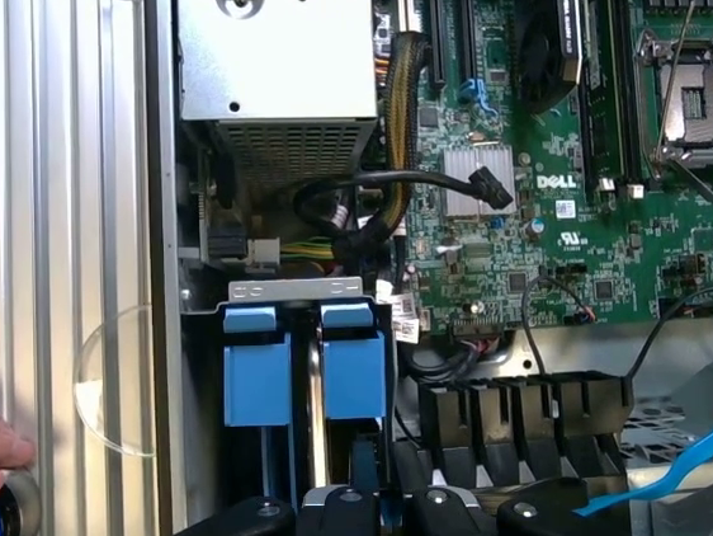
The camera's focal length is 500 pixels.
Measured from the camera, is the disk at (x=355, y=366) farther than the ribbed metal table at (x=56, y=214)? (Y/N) N.
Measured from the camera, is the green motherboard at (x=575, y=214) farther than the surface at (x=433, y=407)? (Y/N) Y.
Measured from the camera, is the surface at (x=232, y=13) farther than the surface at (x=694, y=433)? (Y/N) N.
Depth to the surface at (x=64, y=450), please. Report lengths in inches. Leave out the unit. 12.0
